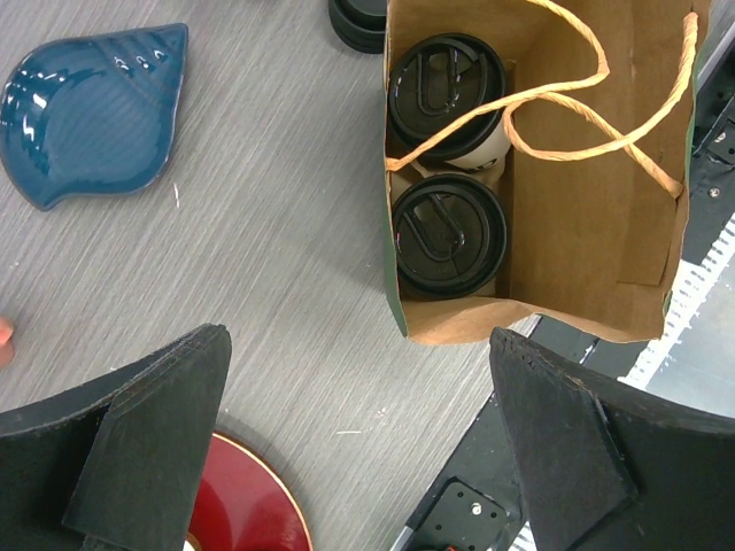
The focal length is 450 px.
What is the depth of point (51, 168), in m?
0.421
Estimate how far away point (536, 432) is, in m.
0.109
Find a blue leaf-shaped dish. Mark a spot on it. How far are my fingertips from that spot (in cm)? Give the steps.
Where the fingertips would meet: at (358, 333), depth ~ 14.9 cm
Blue leaf-shaped dish: at (93, 109), depth ~ 42.8 cm
Forward = object depth - fingertip depth = 42.8 - 14.9 = 27.9 cm
Right of the fingertips ~ -26.1 cm
Down from the fingertips ~ -18.0 cm
Straight-line distance = sqrt(forward**2 + right**2 + down**2) = sqrt(27.9**2 + (-26.1)**2 + (-18.0)**2) = 42.2 cm
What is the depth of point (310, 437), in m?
0.455
